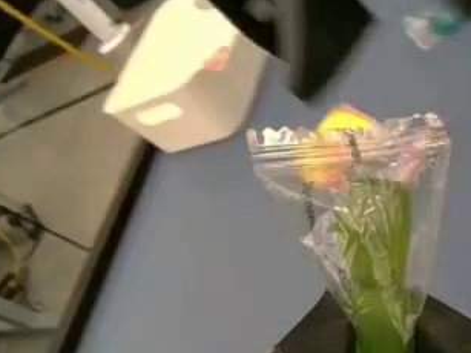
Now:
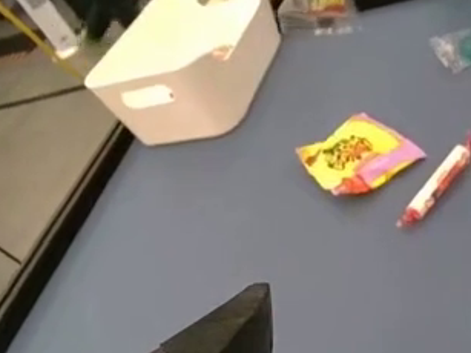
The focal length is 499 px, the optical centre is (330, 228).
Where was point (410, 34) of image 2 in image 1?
[390, 11]
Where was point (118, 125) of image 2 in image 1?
[141, 138]
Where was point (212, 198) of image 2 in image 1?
[224, 199]
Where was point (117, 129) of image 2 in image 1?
[142, 141]
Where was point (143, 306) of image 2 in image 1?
[176, 301]
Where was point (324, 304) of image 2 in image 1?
[314, 290]
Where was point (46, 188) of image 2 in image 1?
[113, 178]
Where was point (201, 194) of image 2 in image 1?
[215, 195]
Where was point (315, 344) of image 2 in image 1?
hidden
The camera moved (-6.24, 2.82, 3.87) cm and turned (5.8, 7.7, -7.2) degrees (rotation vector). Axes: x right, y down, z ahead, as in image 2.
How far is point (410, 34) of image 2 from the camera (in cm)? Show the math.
In image 1: (390, 11)
Lens distortion: small
Corrected for the turn = (390, 11) rotated by (-5.8, -7.7, 7.2) degrees = (344, 75)
Disparity in x = 344 − 410 = -66 px
Pixels from centre = 344 − 330 = 14 px
Depth = (focal length × move right − pixels from centre × move ahead) ÷ disparity = (499 × (-6.24) − 14 × 3.87) ÷ (-66) = (-3113.76 − 54.18) ÷ (-66) = -3167.94 ÷ (-66) = 48.0 cm
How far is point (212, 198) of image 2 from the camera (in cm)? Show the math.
In image 1: (224, 199)
Lens distortion: small
Corrected for the turn = (224, 199) rotated by (-5.8, -7.7, 7.2) degrees = (153, 232)
Disparity in x = 153 − 212 = -59 px
Pixels from centre = 153 − 330 = -177 px
Depth = (focal length × move right − pixels from centre × move ahead) ÷ disparity = (499 × (-6.24) − (-177) × 3.87) ÷ (-59) = (-3113.76 − (-684.99)) ÷ (-59) = -2428.77 ÷ (-59) = 41.2 cm
